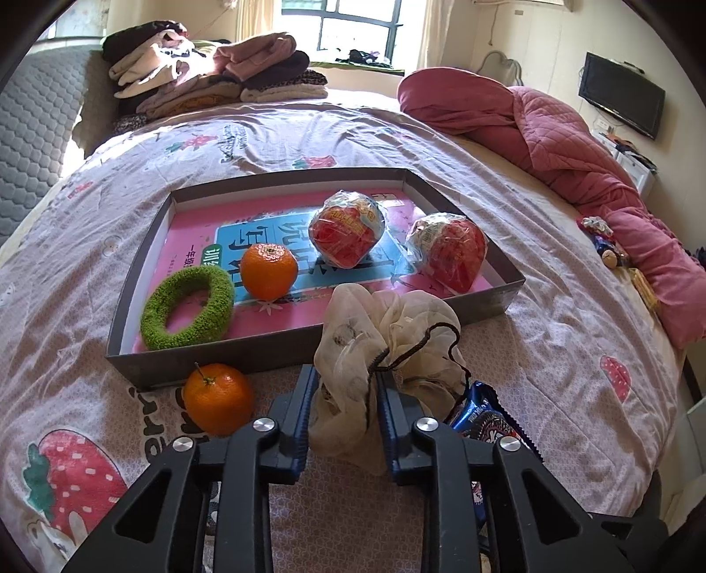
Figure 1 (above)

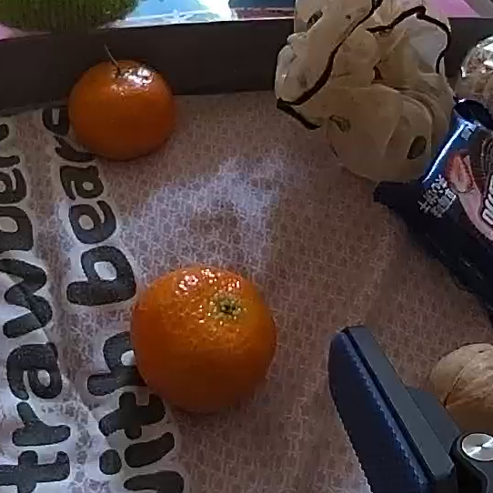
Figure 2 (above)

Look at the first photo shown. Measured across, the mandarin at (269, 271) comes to 40 millimetres.
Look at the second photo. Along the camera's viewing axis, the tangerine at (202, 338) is 139 millimetres out.
